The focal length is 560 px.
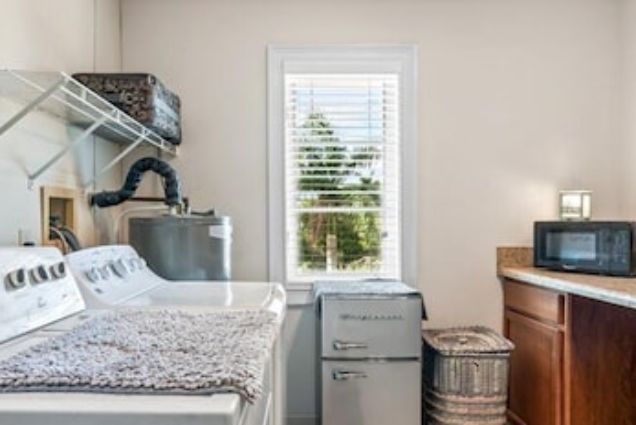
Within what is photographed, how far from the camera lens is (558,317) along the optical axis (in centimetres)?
245

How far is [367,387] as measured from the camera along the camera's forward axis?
7.99ft

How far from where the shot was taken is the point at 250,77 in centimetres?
298

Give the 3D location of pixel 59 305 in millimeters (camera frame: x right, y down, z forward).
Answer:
(-613, 220, 1291)

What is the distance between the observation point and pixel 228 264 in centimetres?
241

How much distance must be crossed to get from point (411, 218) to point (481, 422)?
3.46 ft

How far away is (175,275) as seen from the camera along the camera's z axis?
2285 mm

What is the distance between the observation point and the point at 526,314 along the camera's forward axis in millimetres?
2756

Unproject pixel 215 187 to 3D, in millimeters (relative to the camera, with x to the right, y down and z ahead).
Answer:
(-545, -126, 2946)

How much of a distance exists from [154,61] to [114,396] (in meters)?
2.53

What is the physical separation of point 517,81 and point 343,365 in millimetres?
1770

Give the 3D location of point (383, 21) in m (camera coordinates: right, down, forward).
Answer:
(0.34, -1.00, 3.03)

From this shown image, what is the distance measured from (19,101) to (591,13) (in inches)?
112

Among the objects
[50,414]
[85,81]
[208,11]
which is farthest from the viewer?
[208,11]

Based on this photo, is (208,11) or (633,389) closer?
(633,389)

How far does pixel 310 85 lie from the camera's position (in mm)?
3022

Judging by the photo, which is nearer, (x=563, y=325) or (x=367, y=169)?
(x=563, y=325)

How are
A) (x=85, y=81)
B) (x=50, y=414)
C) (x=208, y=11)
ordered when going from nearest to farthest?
(x=50, y=414) → (x=85, y=81) → (x=208, y=11)

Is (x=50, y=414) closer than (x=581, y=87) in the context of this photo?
Yes

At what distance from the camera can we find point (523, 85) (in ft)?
10.1

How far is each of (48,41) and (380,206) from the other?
176cm

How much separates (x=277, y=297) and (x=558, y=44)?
7.51 ft

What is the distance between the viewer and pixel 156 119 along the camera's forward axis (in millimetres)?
2268
